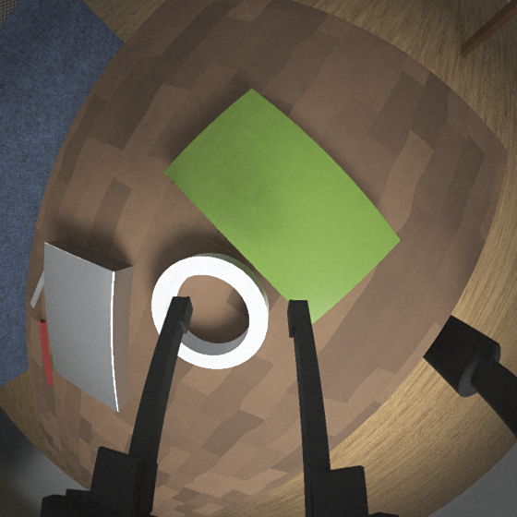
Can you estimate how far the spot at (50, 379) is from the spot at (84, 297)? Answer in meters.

0.279 m

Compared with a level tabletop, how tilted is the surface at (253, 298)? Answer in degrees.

0 deg

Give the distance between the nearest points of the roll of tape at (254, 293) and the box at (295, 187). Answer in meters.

0.009 m

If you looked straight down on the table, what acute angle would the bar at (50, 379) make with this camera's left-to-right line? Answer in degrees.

69 deg

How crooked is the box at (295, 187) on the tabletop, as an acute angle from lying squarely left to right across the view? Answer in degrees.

46 deg

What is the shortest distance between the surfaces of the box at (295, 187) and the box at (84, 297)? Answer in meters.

0.095 m

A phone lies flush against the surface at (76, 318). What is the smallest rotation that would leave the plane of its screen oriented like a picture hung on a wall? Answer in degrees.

90 deg

